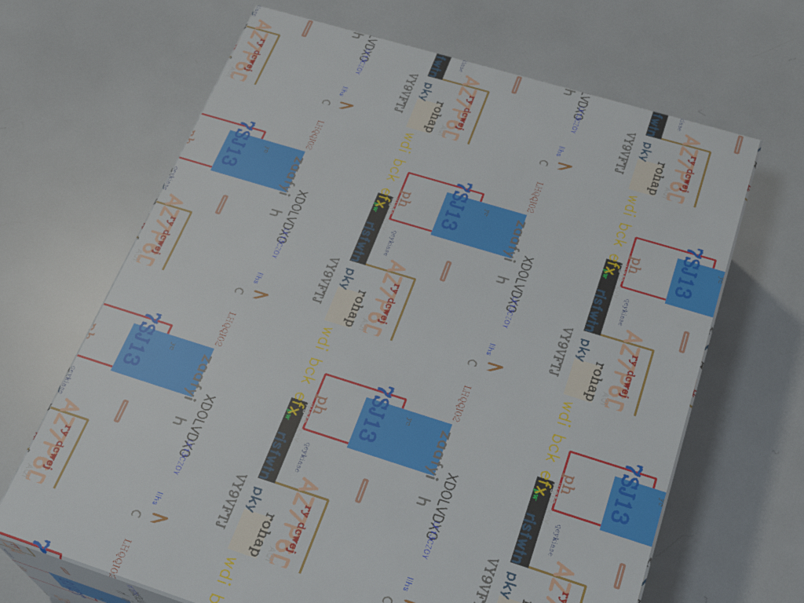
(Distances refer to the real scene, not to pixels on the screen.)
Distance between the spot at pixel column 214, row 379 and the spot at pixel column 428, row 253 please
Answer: 68 mm
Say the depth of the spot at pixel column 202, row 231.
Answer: 361 mm
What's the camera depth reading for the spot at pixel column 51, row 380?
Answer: 409 mm
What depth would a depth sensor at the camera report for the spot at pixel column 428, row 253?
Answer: 356 mm
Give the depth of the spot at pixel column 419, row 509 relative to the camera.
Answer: 322 mm
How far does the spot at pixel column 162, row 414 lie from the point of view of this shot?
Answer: 335 mm
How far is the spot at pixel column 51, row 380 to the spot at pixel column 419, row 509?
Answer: 148 mm
